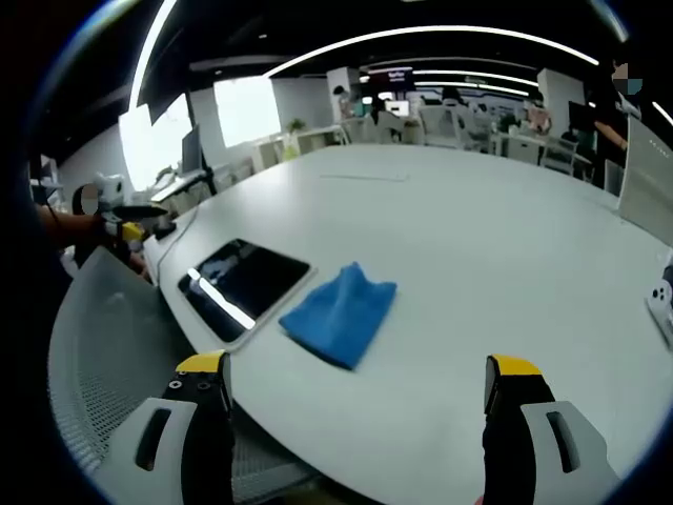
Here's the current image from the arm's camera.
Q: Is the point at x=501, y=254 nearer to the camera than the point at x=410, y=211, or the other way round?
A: the point at x=501, y=254
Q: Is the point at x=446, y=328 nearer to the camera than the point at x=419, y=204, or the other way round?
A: the point at x=446, y=328
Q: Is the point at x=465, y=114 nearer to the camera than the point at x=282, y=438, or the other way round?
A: the point at x=282, y=438
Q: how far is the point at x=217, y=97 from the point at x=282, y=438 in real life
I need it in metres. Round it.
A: around 4.94 m
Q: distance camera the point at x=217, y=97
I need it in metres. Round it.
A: around 2.90 m
